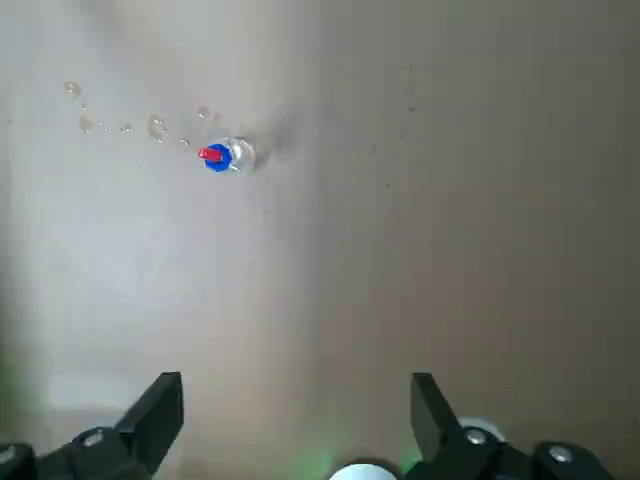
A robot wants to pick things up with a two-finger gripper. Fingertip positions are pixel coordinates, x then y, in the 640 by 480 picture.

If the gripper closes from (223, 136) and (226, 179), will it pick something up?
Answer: Yes

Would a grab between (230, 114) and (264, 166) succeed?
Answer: No

